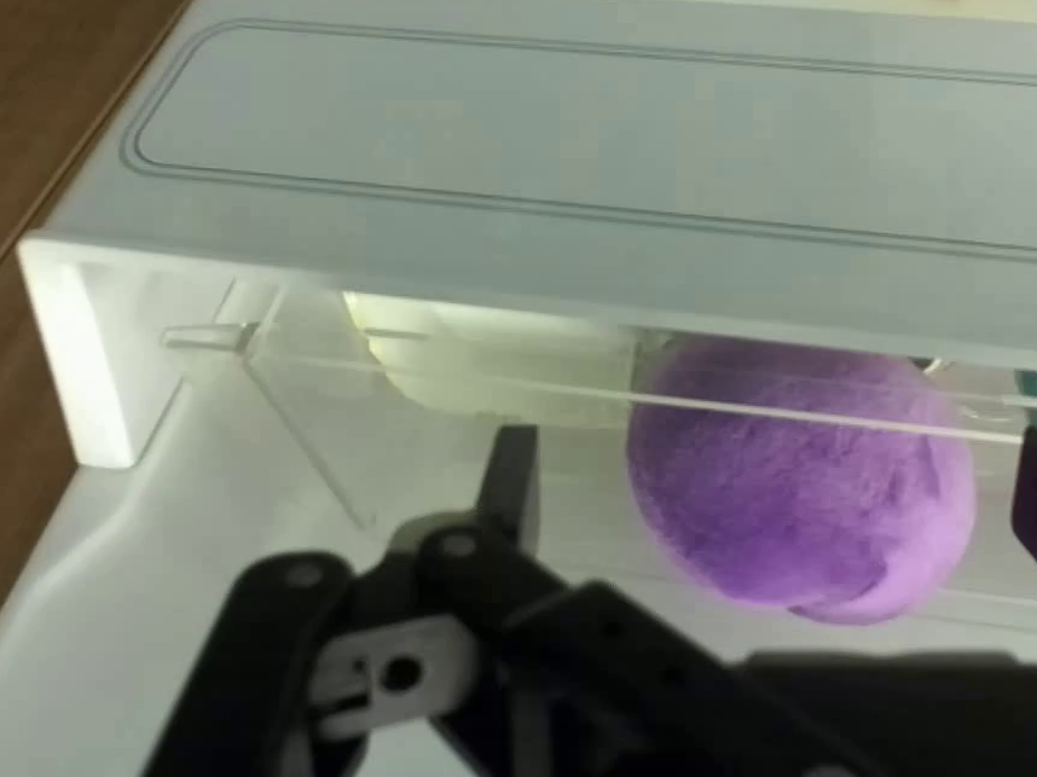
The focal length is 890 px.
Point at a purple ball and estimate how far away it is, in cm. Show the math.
Pixel: (791, 499)
Endpoints: (628, 464), (974, 501)
Apparent span = sqrt((974 - 628)**2 + (501 - 464)**2) = 348 px
Actual span ~ 7.4 cm
Distance = focal length * actual span / apparent span = 890 * 7.4 / 348 = 18.9 cm
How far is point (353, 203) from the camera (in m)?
0.170
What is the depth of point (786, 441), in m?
0.180
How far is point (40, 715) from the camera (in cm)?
21.3
